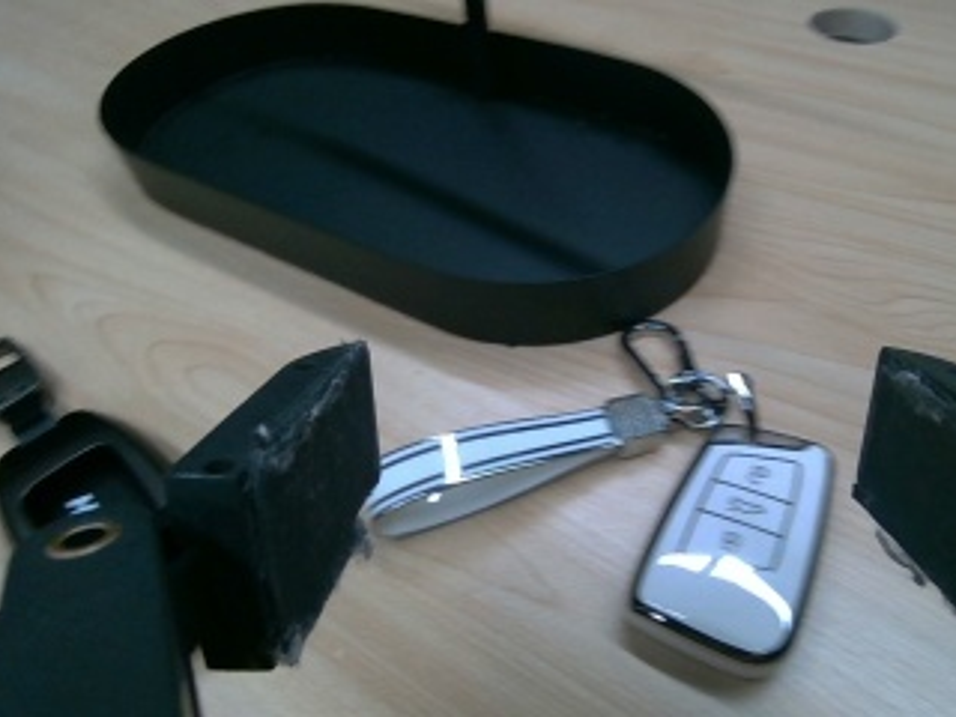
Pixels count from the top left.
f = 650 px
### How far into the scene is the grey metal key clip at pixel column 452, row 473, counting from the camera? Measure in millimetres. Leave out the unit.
172

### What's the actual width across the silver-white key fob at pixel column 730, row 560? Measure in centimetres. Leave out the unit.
3.7

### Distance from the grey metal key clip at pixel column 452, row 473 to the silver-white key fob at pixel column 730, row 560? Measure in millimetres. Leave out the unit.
74

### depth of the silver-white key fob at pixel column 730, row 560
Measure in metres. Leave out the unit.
0.157

